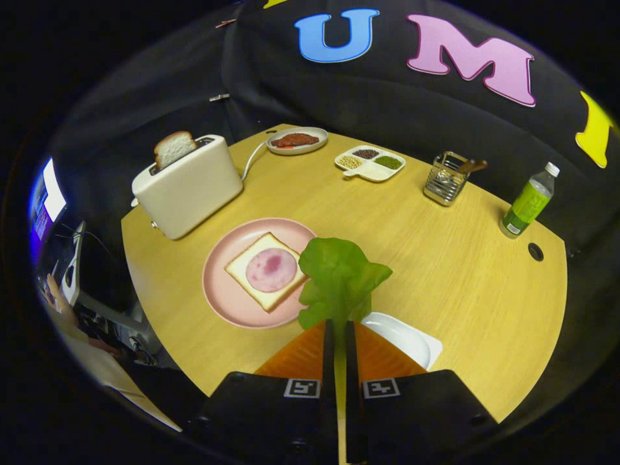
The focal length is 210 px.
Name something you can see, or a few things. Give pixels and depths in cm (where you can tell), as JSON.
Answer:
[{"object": "lit screen", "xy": [50, 196]}, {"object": "bread", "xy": [250, 258], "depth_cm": 32.2}, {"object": "light wooden table", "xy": [473, 270], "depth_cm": 26.9}, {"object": "pink plate", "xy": [221, 294], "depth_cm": 30.2}, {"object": "lettuce", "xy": [340, 274]}]

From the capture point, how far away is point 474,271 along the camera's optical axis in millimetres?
268

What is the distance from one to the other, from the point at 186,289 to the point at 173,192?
207 mm

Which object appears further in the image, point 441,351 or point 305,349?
point 441,351

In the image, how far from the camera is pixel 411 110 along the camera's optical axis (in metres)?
0.450

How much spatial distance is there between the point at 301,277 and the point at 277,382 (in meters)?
0.238

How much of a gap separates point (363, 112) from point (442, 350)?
73.0 cm

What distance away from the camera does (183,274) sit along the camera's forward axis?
1.179 ft

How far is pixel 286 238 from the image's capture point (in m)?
0.362

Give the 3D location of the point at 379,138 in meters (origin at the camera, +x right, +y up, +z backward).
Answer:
(0.215, 0.358, -0.605)

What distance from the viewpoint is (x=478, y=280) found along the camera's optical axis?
25.5 cm

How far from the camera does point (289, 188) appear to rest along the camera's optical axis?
1.578 feet

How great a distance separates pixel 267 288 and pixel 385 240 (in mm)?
213

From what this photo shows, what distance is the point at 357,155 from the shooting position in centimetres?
52.2

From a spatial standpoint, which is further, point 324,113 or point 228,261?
point 324,113

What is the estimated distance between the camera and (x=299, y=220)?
40.7 cm

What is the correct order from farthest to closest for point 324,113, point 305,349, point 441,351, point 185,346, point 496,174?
point 324,113
point 496,174
point 185,346
point 441,351
point 305,349

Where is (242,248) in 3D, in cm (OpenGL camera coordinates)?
(-12.1, -3.2, -36.5)
